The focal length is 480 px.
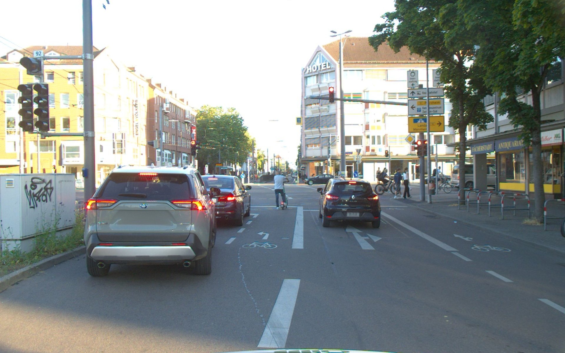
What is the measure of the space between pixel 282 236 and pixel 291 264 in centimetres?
377

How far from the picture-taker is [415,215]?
18436 millimetres

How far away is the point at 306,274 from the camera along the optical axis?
7671mm

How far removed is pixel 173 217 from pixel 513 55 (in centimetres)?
1158

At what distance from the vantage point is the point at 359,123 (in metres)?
69.4

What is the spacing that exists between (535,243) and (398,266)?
442 centimetres

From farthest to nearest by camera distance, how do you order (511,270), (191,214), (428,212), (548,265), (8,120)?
(8,120) → (428,212) → (548,265) → (511,270) → (191,214)

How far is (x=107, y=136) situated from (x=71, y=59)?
62340 millimetres

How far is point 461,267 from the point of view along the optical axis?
834 cm

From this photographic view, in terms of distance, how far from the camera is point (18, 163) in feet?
185

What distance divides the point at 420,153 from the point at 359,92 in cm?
1244

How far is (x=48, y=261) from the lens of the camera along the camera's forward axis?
8099 millimetres

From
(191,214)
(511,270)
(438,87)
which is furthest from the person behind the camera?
(438,87)

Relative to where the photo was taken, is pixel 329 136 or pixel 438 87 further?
pixel 329 136

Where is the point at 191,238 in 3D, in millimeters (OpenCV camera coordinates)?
(-1356, 866, 6708)

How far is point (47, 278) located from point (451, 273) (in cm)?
634

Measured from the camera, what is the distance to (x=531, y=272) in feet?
25.8

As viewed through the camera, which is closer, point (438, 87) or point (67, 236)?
point (67, 236)

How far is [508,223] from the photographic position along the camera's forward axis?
14.3 metres

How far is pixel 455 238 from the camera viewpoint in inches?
477

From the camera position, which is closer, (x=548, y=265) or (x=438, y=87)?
(x=548, y=265)

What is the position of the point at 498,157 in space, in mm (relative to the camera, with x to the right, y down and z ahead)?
(12191, -911, 27448)

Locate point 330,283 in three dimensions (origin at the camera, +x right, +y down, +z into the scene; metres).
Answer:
(0.63, 1.55, 7.00)
